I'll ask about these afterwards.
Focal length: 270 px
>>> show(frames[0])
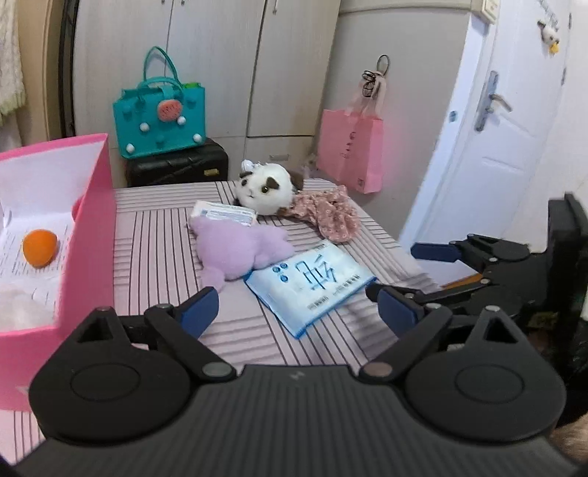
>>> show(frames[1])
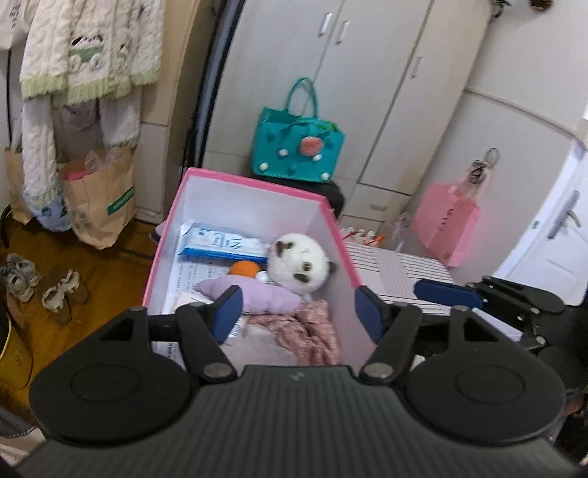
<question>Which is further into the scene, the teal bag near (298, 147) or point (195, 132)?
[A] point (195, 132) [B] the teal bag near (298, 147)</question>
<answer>A</answer>
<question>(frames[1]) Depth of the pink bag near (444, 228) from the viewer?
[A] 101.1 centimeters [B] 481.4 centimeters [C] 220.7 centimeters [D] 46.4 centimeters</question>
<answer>A</answer>
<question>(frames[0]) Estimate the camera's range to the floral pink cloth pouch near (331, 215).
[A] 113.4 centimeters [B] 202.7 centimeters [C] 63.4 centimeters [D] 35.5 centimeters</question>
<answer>D</answer>
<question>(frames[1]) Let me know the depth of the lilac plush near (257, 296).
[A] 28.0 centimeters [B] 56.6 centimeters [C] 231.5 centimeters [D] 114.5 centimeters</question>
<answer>A</answer>
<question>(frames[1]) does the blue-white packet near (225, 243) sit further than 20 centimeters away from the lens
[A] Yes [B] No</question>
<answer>A</answer>
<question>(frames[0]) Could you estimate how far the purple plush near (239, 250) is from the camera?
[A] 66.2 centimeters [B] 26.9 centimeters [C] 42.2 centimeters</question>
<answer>B</answer>
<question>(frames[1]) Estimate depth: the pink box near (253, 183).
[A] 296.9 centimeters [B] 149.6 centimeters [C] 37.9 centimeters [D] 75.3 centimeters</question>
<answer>C</answer>
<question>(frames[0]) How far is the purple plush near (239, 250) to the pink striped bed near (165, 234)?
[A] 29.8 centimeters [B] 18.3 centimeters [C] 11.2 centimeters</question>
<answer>C</answer>
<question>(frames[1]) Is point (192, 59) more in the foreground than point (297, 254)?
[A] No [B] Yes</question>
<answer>A</answer>
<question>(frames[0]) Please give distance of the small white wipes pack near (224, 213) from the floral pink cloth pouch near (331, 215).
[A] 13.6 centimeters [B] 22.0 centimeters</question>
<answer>A</answer>
